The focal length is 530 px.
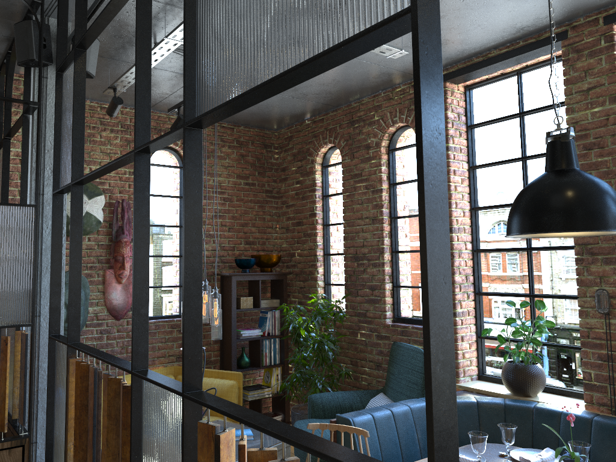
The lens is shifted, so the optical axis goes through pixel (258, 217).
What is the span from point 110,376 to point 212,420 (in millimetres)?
2709

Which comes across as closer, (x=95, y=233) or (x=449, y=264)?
(x=449, y=264)

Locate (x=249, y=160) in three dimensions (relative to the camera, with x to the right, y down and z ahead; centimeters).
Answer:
(-9, -64, 597)

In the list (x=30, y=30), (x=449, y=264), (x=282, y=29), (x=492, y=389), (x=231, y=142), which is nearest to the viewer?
(x=449, y=264)

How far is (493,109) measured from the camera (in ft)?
13.9

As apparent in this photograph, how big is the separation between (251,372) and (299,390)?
1.10 meters

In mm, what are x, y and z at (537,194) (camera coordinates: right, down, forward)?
(1275, -104, 2416)

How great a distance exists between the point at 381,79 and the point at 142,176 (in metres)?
3.43

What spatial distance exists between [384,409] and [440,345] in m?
2.91

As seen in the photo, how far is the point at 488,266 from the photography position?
4213mm

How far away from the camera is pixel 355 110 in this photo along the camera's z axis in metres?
5.13

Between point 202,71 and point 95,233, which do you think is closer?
point 202,71

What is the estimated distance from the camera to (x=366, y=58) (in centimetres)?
409

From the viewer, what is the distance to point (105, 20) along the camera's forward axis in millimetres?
2023

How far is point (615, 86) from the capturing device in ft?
10.7

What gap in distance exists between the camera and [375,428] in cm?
323

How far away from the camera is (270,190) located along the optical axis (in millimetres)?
6096

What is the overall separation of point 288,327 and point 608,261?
275cm

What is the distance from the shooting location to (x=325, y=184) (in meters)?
5.65

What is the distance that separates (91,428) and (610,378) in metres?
3.03

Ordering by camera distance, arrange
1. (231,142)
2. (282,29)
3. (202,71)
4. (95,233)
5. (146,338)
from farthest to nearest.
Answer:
(231,142), (95,233), (146,338), (202,71), (282,29)

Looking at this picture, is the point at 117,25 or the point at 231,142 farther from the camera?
the point at 231,142

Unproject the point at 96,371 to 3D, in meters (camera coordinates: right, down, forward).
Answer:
(-0.58, 0.56, 1.91)
